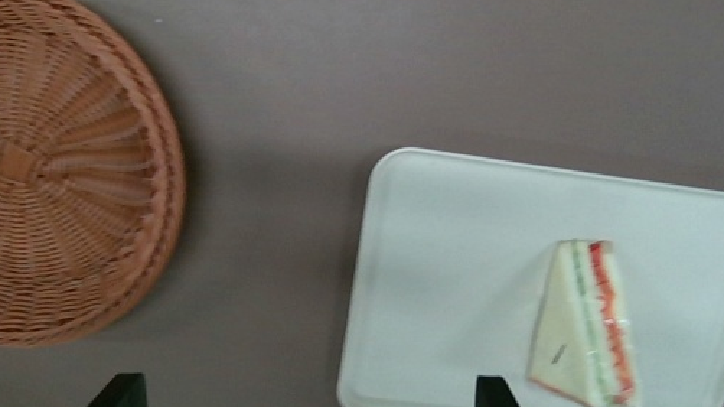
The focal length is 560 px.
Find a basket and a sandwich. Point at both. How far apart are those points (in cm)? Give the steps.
Basket: pixel (15, 159), depth ≈ 46.5 cm
Sandwich: pixel (587, 326), depth ≈ 46.2 cm
Difference across the image ≈ 49.7 cm
Depth difference = 46.5 - 46.2 = 0.3 cm
Distance = sqrt(difference across the image^2 + depth difference^2) = sqrt(49.7^2 + 0.3^2) = 49.7 cm
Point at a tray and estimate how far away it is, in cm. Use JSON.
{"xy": [440, 282], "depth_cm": 51.3}
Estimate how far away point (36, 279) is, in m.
0.487
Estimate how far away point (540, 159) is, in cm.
49.0
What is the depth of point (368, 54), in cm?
46.5
